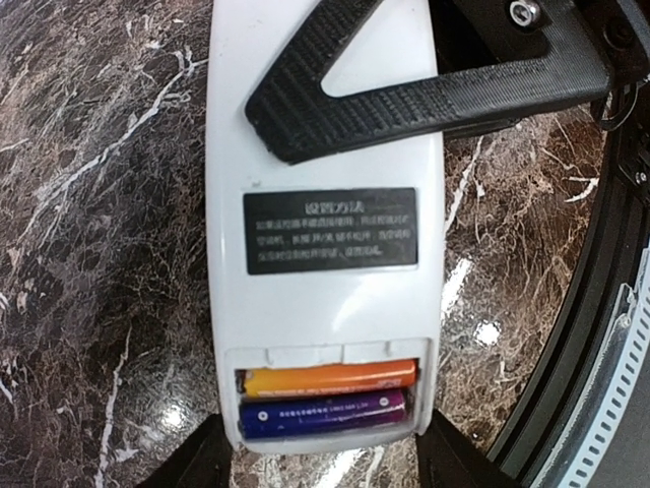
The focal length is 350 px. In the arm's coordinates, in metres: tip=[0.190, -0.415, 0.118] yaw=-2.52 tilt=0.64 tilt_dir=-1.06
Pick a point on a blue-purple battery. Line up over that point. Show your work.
Blue-purple battery: pixel (341, 412)
Going straight down, the gripper lands at: (324, 430)
Error right in the image ≈ 0.002 m
Error up in the image ≈ 0.010 m
Image right, in the arm's axes = (cos(yaw), sin(yaw)) = (cos(-2.52), sin(-2.52)) = (-0.813, -0.582)
Image up, in the arm's axes = (-sin(yaw), cos(yaw)) = (0.582, -0.813)
Move = error right × image right + error up × image up = 0.002 × (-0.813, -0.582) + 0.010 × (0.582, -0.813) = (0.004, -0.009) m
Target = tip + move = (0.190, -0.415) + (0.004, -0.009) = (0.194, -0.424) m
Distance to move = √(0.004² + (-0.009)²) = 0.010 m
Lined up to begin with (within 0.02 m)? 0.010 < 0.02, so yes
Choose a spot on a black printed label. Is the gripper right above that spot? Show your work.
Black printed label: pixel (299, 231)
Going straight down, the gripper lands at: (324, 430)
Error right in the image ≈ -0.008 m
Error up in the image ≈ 0.051 m
Image right, in the arm's axes = (cos(yaw), sin(yaw)) = (cos(-2.52), sin(-2.52)) = (-0.813, -0.582)
Image up, in the arm's axes = (-sin(yaw), cos(yaw)) = (0.582, -0.813)
Move = error right × image right + error up × image up = -0.008 × (-0.813, -0.582) + 0.051 × (0.582, -0.813) = (0.036, -0.037) m
Target = tip + move = (0.190, -0.415) + (0.036, -0.037) = (0.226, -0.452) m
Distance to move = √(0.036² + (-0.037)²) = 0.052 m
Lined up (within 0.02 m)? 0.052 ≥ 0.02, so no
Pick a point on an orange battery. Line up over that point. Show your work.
Orange battery: pixel (335, 378)
Going straight down, the gripper lands at: (324, 430)
Error right in the image ≈ 0.000 m
Error up in the image ≈ 0.019 m
Image right, in the arm's axes = (cos(yaw), sin(yaw)) = (cos(-2.52), sin(-2.52)) = (-0.813, -0.582)
Image up, in the arm's axes = (-sin(yaw), cos(yaw)) = (0.582, -0.813)
Move = error right × image right + error up × image up = 0.000 × (-0.813, -0.582) + 0.019 × (0.582, -0.813) = (0.011, -0.015) m
Target = tip + move = (0.190, -0.415) + (0.011, -0.015) = (0.201, -0.430) m
Distance to move = √(0.011² + (-0.015)²) = 0.019 m
Lined up to begin with (within 0.02 m)? 0.019 < 0.02, so yes
